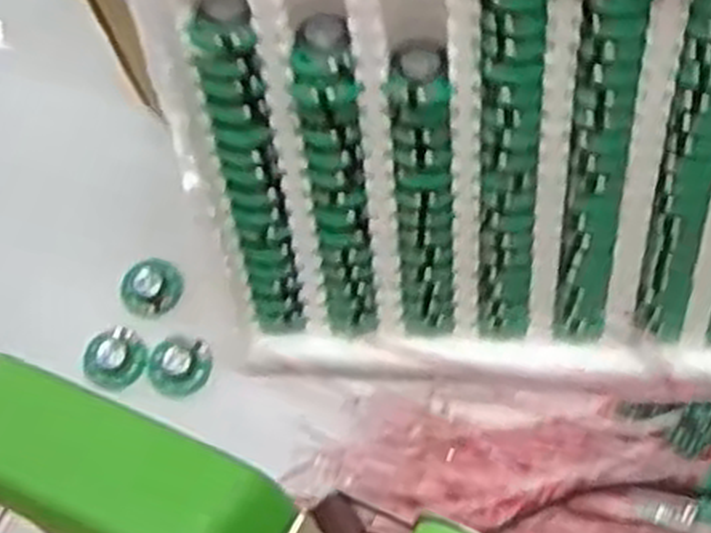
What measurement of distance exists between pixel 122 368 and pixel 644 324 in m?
0.238

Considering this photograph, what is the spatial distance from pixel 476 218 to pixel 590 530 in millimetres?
136

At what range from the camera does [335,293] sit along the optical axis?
1.437 ft

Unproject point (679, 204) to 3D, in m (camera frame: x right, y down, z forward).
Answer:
(0.124, -0.024, 0.377)

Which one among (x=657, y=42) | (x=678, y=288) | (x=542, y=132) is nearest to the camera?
(x=657, y=42)

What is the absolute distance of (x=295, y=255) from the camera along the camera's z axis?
42.6 cm

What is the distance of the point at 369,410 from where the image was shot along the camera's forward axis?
448mm

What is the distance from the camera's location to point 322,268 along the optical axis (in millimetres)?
430

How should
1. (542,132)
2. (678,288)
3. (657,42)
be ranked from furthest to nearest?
(678,288)
(542,132)
(657,42)

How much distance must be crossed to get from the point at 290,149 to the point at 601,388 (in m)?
0.176

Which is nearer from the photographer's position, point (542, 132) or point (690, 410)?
point (542, 132)

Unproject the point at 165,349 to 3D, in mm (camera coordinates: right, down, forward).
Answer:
(-86, 38, 482)

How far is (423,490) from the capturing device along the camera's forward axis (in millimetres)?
433

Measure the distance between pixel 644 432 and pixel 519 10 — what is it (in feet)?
0.660

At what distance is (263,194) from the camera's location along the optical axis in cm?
40.1

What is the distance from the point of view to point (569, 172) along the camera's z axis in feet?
1.228

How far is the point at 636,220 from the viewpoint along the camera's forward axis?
0.388 metres

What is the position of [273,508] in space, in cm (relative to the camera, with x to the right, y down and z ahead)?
(-1.6, 4.8, 20.7)

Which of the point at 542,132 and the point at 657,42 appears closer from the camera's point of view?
the point at 657,42

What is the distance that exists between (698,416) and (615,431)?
36 millimetres

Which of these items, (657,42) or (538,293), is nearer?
(657,42)

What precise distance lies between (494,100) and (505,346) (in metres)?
0.137

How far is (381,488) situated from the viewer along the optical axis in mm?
433
